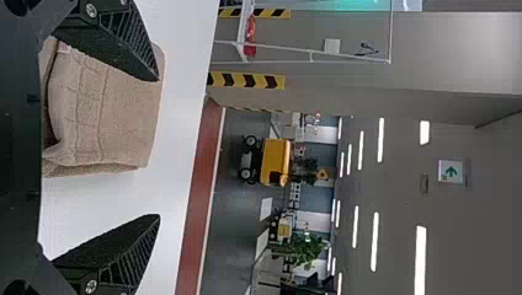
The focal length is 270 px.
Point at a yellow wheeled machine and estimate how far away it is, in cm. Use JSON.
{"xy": [265, 160], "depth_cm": 428.8}
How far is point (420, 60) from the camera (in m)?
2.118
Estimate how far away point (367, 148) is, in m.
7.939
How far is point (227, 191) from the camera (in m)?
3.656
